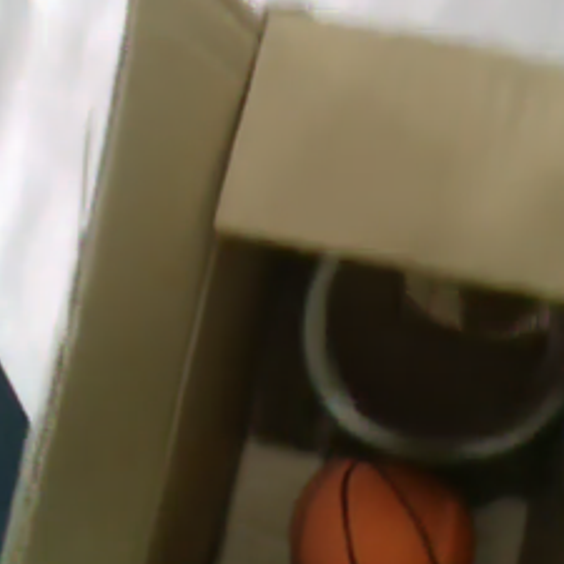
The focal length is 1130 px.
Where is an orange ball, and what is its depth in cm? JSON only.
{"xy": [379, 537], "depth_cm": 33.5}
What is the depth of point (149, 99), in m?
0.224
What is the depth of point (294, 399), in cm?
39.8
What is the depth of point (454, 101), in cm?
25.8
